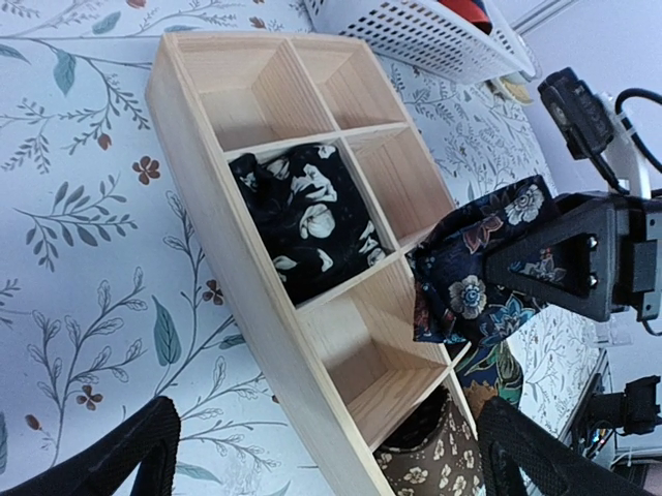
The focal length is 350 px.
depth margin point (577, 18) over point (441, 204) (inches): 11
point (509, 250) z distance from camera (inches): 7
distance camera to point (140, 249) (inches): 6
